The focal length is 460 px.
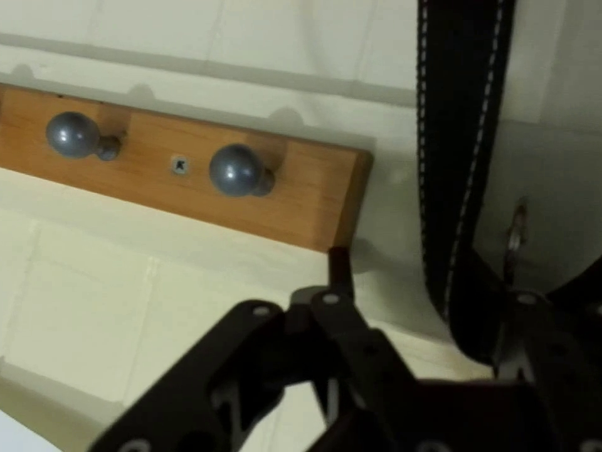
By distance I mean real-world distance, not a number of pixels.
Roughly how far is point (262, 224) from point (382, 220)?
0.05 metres

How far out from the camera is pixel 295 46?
0.23 metres

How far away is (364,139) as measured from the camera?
19.5cm

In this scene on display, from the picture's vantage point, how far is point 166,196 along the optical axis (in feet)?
0.69

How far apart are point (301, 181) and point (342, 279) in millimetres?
59

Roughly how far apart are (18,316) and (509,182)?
0.27 meters

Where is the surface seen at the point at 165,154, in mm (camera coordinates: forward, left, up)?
(210, 61, 32)

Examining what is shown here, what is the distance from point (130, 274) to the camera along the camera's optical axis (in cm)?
24.3

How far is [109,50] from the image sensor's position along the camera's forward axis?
0.28 meters

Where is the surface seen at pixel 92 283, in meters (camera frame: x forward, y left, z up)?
(0.252, 0.112, -0.031)

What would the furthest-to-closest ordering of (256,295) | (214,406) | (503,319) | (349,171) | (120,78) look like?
1. (120,78)
2. (256,295)
3. (349,171)
4. (503,319)
5. (214,406)

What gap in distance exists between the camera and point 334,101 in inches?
7.96

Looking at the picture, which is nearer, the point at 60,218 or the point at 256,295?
the point at 256,295

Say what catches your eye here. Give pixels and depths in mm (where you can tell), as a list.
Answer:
- hook [515,241]: 162 mm
- strap [463,126]

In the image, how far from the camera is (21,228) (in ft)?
0.89

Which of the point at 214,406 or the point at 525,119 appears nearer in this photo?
the point at 214,406

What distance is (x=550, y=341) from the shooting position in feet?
0.32

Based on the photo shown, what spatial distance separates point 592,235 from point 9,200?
29.8 centimetres
